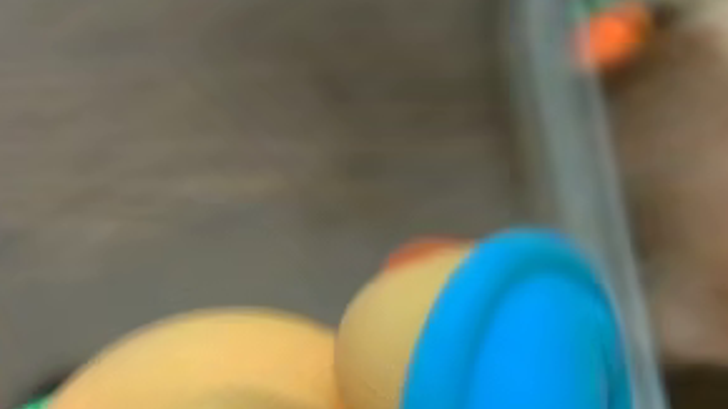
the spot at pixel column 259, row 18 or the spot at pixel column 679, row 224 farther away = The spot at pixel column 259, row 18
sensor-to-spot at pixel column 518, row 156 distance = 308 millimetres
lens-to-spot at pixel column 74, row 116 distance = 330 millimetres
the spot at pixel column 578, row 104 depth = 217 millimetres
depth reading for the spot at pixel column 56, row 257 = 319 millimetres
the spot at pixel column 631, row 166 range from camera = 227 millimetres
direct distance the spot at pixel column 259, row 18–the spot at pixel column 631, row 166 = 168 millimetres
